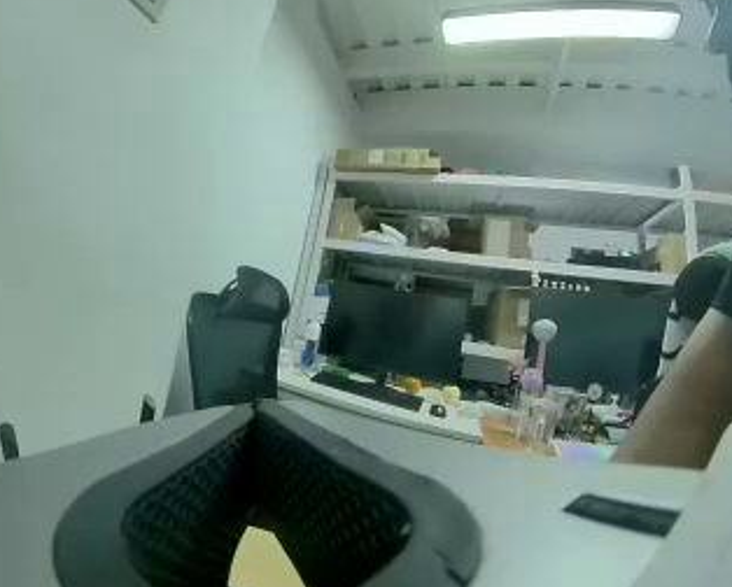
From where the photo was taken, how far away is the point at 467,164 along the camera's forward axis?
2.801 meters

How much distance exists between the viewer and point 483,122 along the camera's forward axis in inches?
95.70

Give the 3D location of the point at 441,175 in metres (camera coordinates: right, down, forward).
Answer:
(0.418, -0.604, 1.838)

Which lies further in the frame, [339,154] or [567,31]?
[339,154]

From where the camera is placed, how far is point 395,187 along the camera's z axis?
199.0cm

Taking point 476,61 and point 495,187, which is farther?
point 476,61

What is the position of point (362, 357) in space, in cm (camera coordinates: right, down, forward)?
(-1.1, 28.1, 159.1)

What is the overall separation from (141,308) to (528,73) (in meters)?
2.783

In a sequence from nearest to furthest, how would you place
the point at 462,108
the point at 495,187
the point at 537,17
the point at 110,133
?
the point at 110,133 < the point at 537,17 < the point at 495,187 < the point at 462,108

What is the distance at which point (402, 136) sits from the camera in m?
2.567

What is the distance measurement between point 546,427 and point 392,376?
0.707m

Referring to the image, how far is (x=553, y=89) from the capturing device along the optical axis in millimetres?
2026

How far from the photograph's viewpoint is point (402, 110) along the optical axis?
254.7cm

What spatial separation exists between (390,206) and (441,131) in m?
0.720

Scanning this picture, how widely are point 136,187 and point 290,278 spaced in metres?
1.268

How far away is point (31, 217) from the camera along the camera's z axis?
38.6 centimetres

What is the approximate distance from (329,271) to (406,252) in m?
0.585

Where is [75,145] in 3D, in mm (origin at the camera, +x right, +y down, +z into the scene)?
(-490, -245, 431)

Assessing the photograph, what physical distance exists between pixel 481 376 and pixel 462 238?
0.861 metres

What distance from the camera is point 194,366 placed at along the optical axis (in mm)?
846

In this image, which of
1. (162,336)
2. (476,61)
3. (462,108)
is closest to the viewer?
(162,336)

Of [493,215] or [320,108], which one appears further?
[493,215]

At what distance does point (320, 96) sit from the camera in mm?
1855
